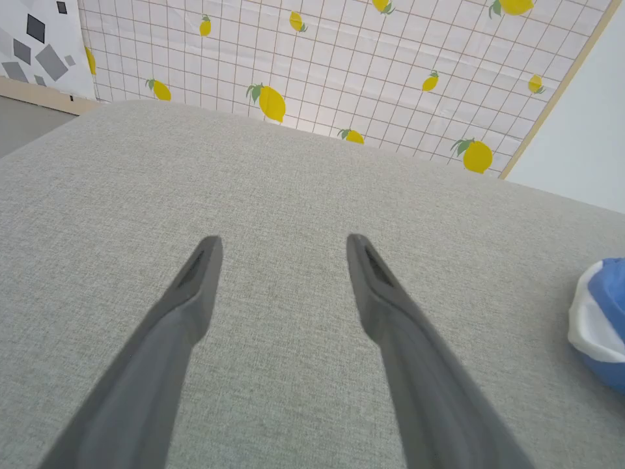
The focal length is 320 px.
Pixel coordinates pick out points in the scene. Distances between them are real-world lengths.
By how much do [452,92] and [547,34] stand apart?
210 mm

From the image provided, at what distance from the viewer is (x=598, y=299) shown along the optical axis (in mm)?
204

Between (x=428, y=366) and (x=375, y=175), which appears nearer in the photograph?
(x=428, y=366)

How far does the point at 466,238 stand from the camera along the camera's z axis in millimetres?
287

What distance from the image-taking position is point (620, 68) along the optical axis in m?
0.889

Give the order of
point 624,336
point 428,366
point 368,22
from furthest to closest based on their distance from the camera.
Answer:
point 368,22, point 624,336, point 428,366

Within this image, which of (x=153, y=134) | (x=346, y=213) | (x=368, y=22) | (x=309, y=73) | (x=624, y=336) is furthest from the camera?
(x=309, y=73)

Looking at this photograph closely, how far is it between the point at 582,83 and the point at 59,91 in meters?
1.557

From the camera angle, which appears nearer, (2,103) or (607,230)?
(607,230)

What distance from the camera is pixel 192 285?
0.086m

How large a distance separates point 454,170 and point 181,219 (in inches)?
13.17

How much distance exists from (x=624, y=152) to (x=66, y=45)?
1701mm

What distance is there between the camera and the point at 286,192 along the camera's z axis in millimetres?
282

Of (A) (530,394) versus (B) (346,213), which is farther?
(B) (346,213)

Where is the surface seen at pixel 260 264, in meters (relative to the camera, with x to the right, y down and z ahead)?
(-0.036, 0.020, 0.215)

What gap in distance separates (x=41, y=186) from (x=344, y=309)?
256 mm

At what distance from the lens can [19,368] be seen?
0.136m

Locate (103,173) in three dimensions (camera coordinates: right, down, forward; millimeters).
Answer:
(-182, -54, 256)

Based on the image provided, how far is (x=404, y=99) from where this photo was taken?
83.6 centimetres

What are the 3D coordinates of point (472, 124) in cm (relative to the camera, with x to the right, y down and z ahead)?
(40.9, -28.5, 85.5)

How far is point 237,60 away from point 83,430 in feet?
3.021

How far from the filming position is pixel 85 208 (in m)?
0.221

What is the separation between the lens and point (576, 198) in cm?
114.2
